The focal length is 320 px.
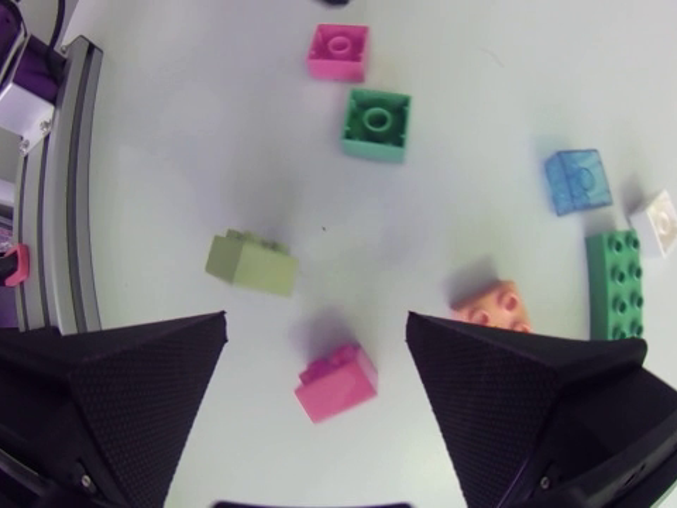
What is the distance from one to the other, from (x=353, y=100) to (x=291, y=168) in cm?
5.1

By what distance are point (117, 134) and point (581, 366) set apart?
0.290 metres

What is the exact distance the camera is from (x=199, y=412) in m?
0.168

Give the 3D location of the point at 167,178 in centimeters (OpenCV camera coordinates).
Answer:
(-11.1, -4.8, 18.4)

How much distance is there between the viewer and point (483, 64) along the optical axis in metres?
0.162

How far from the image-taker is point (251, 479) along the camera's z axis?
15.9cm

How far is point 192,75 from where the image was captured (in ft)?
0.626

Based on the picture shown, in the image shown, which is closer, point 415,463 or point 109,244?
point 415,463

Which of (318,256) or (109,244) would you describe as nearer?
(318,256)

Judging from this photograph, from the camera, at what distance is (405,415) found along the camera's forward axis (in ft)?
0.498

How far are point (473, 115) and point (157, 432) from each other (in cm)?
20.2

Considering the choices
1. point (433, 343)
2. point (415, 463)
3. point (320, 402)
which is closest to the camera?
point (433, 343)

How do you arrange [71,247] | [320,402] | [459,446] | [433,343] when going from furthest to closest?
[71,247] → [320,402] → [433,343] → [459,446]

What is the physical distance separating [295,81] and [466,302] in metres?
0.162

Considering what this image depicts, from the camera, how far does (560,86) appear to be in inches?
6.04

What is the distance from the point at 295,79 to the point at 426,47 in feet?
0.286

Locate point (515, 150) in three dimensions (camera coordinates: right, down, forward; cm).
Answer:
(10.1, -5.7, 15.5)

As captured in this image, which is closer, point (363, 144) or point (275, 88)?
point (363, 144)

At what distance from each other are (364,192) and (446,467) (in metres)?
0.162

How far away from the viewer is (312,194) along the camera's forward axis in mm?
169

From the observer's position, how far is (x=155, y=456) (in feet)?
0.206

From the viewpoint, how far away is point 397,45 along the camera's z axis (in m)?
0.171

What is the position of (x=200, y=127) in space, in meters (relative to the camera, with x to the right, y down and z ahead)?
(-0.089, -0.082, 0.184)
